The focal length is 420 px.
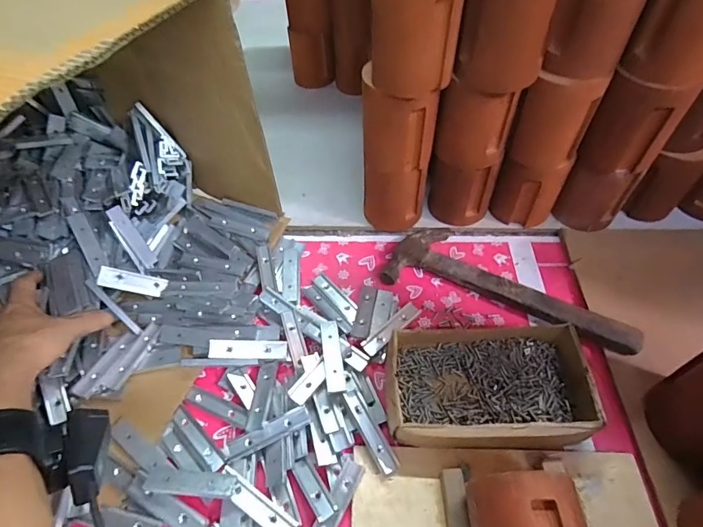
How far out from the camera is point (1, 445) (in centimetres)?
26.8

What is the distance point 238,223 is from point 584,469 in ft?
1.484

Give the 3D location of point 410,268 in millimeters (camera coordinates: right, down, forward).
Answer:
(73, 6, 515)

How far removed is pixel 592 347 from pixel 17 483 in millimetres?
492

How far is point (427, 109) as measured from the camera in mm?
412

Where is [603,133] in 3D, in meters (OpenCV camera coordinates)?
(0.260, -0.135, 0.434)

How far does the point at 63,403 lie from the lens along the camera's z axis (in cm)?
40.1

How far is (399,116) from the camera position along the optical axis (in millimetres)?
410

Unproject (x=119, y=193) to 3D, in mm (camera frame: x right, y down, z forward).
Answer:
(-269, -81, 477)

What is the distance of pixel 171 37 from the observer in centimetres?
39.1

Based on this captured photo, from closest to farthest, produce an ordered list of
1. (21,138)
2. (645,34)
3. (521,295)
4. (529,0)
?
(529,0) → (645,34) → (521,295) → (21,138)

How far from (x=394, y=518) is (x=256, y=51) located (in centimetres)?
78.3

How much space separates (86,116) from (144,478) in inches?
17.63

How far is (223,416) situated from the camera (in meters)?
0.412

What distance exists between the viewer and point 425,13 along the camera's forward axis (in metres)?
0.333

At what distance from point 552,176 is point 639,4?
0.177 meters

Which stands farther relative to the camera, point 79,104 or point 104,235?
point 79,104

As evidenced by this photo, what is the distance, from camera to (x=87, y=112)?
1.774 feet

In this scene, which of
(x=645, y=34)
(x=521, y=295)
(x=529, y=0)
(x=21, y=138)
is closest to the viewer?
(x=529, y=0)

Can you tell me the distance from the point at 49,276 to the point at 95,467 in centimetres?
24.4

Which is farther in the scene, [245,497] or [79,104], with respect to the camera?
[79,104]

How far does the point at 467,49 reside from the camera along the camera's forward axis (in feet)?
1.232

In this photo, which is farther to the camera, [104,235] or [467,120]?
[104,235]
